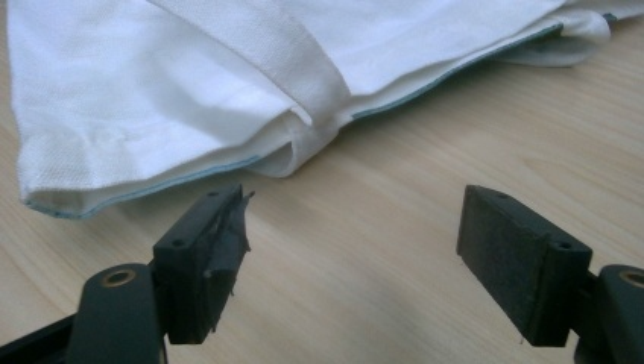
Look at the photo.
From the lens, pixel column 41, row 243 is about 15.9 cm away.
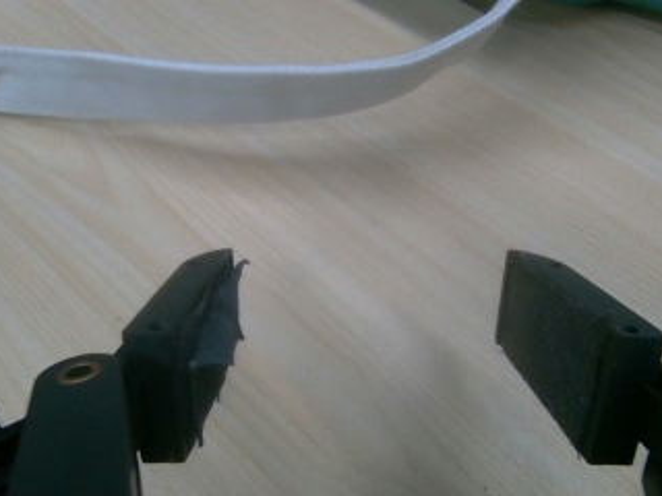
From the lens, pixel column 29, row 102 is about 16.2 cm away.
